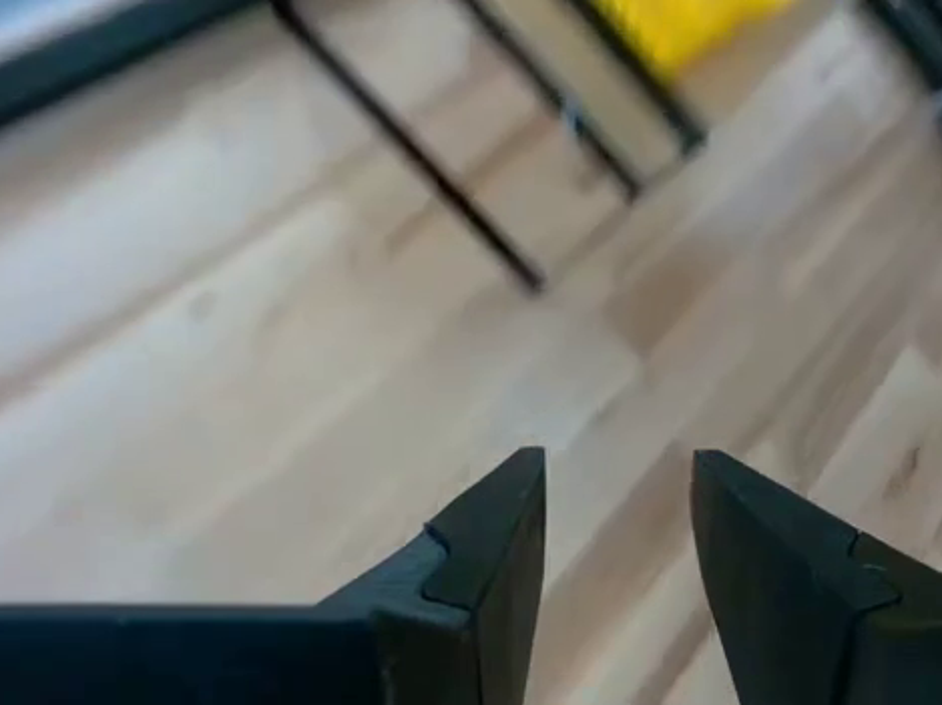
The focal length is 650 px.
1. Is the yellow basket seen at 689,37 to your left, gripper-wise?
no
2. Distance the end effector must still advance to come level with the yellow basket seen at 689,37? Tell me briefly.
Something like 14 centimeters.
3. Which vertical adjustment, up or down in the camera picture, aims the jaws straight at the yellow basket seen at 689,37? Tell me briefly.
Up, in its own frame.
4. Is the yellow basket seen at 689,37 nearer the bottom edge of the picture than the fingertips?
No.
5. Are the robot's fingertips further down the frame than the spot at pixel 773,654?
No.
